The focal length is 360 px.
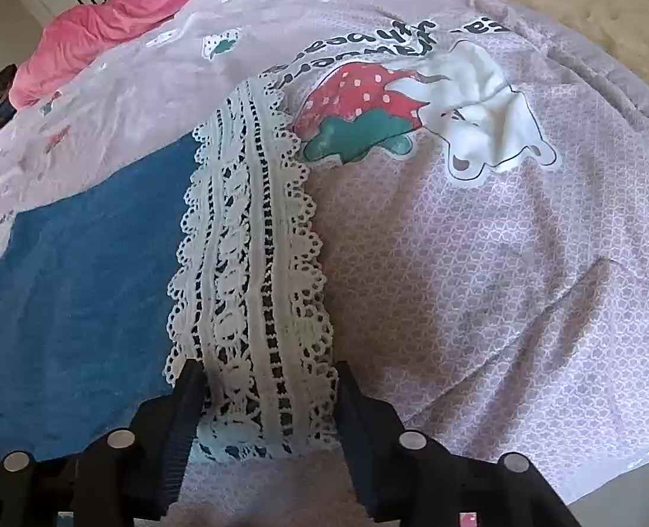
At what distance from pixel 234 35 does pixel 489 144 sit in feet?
1.125

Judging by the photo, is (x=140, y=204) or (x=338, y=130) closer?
(x=338, y=130)

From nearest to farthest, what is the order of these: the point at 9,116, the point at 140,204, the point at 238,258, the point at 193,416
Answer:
1. the point at 193,416
2. the point at 238,258
3. the point at 140,204
4. the point at 9,116

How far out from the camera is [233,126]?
0.195 metres

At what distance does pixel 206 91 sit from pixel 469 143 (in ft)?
0.807

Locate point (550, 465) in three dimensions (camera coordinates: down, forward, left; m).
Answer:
(0.068, 0.094, -0.083)

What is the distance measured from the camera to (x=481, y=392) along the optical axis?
0.361ft

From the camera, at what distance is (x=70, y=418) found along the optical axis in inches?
5.55

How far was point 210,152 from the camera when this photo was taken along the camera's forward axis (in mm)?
193

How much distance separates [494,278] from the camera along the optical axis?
0.413 ft

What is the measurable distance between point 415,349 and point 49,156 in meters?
0.521

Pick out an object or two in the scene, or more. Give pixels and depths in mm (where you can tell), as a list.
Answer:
- denim leg (52,277): 201 mm
- bedcover (505,277): 125 mm
- wide white lace hem (252,246)

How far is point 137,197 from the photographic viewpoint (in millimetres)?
211

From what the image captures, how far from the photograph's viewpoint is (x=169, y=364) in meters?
0.129

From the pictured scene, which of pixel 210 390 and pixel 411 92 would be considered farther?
pixel 411 92

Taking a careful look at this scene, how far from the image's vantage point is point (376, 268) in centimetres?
13.5

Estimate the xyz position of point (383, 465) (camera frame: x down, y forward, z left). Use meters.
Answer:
(0.044, 0.070, -0.015)

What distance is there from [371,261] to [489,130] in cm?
9.3
